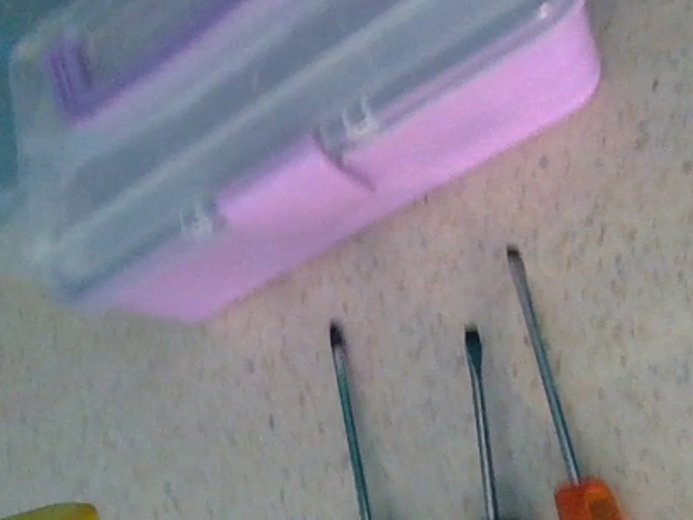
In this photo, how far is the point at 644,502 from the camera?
22.6 centimetres

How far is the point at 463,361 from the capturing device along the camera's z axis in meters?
0.279

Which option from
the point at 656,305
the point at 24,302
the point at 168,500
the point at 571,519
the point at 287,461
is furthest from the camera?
the point at 24,302

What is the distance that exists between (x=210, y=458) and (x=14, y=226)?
0.142m

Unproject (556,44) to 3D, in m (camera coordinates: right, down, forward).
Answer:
(0.075, -0.077, 0.236)

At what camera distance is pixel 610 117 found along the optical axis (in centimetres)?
27.6

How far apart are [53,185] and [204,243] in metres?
0.060

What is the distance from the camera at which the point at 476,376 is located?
0.882 feet

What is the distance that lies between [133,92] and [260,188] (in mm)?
55

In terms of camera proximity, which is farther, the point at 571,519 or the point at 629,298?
the point at 629,298

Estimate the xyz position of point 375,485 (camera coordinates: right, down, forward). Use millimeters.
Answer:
(13, 98, 283)

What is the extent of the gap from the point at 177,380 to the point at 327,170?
0.556 ft

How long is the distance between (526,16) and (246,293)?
19.7 cm

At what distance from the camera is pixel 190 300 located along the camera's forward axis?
338 mm

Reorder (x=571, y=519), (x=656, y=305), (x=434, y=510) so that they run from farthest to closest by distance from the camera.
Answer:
(x=434, y=510) > (x=656, y=305) > (x=571, y=519)

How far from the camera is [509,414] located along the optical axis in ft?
0.858

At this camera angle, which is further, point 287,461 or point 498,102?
point 287,461

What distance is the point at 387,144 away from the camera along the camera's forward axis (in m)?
0.256

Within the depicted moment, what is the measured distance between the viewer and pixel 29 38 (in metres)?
0.333

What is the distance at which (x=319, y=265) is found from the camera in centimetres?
33.5

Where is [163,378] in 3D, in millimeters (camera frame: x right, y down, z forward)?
(-99, 65, 368)

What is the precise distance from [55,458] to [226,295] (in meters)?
0.154

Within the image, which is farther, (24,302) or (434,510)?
(24,302)
